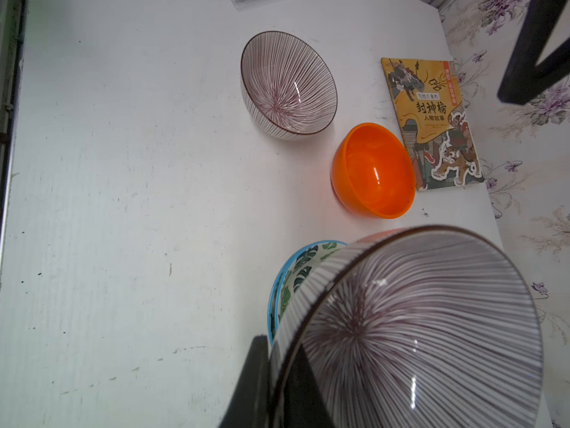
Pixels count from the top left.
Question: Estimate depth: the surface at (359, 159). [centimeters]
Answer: Around 32.8 cm.

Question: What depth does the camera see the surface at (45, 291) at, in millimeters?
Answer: Around 175 mm.

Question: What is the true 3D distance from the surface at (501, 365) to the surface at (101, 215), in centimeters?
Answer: Around 28.6 cm.

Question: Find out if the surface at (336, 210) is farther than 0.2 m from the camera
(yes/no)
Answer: Yes.

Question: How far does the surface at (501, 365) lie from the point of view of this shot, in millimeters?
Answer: Around 124 mm.

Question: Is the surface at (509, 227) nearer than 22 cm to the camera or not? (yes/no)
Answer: No.

